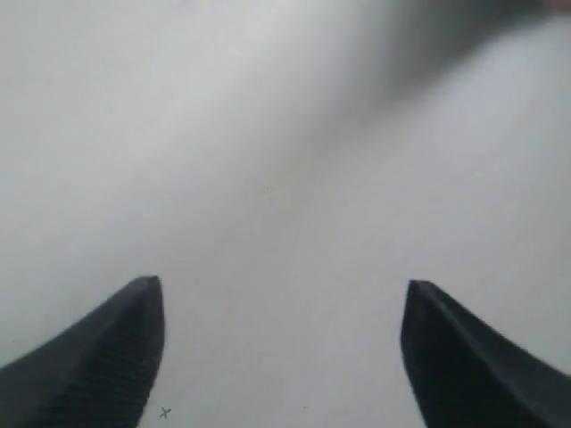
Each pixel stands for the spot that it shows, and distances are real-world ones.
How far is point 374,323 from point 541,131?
It's about 9.5 inches.
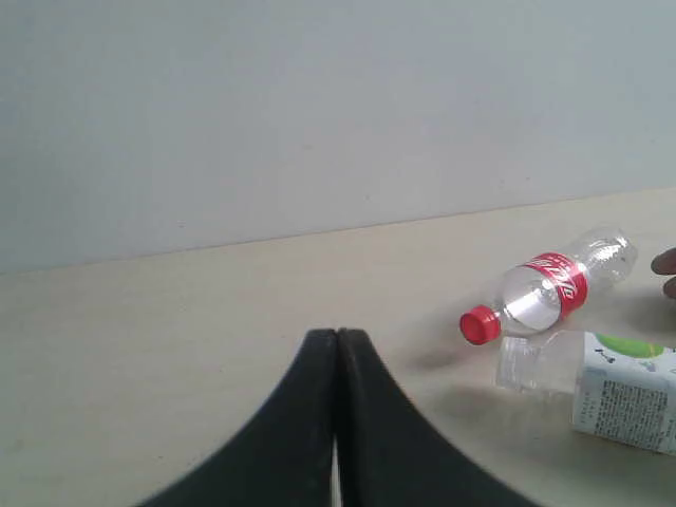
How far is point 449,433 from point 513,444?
It's about 1.8 inches.
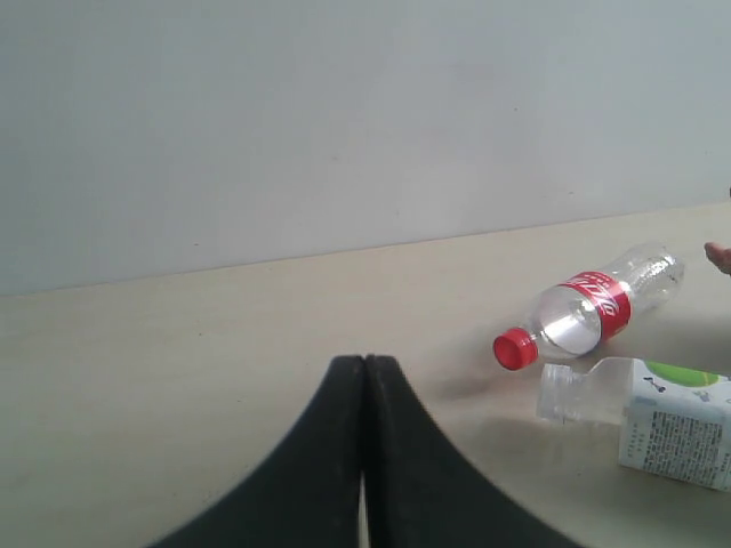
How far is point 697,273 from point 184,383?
It's about 22.0 inches.
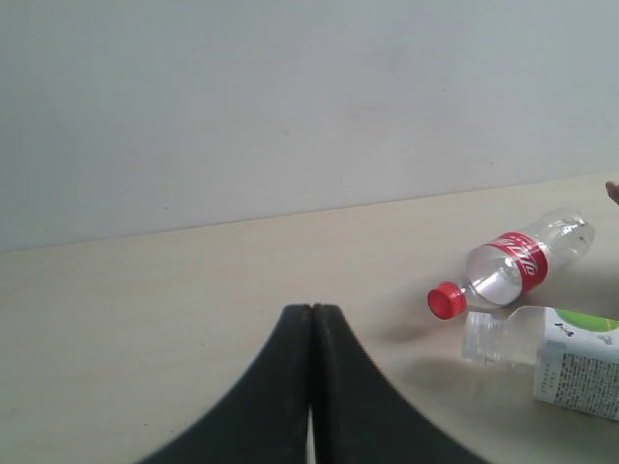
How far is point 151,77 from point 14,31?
It's about 5.8 inches.
